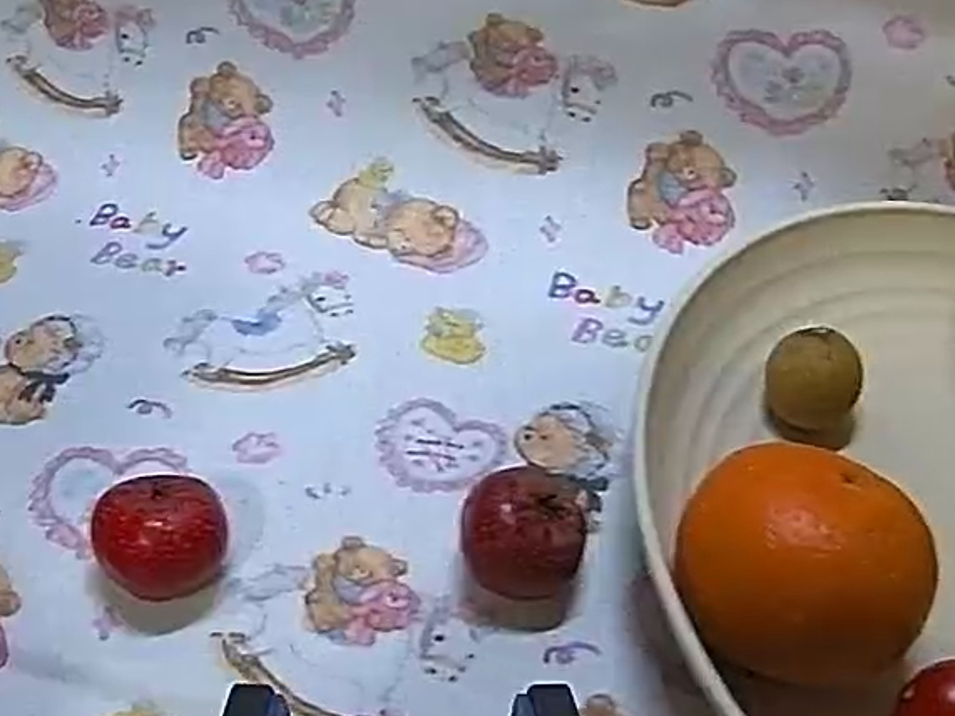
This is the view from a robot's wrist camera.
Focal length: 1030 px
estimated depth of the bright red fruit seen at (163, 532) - 0.190 m
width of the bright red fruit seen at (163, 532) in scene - 0.027 m
